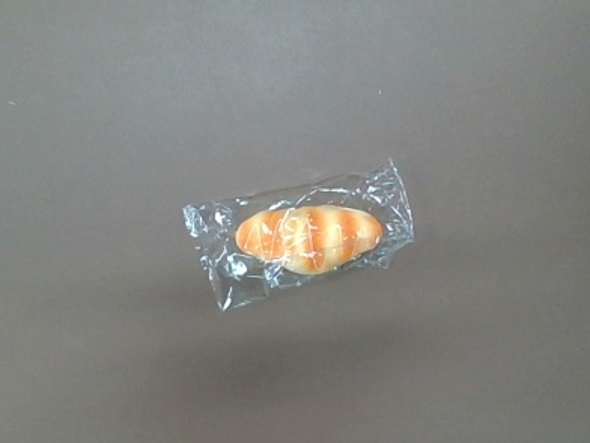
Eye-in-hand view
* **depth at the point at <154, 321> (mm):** 555
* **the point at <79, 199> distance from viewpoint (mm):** 541
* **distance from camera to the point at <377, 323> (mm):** 561
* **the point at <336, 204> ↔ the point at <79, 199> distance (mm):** 238
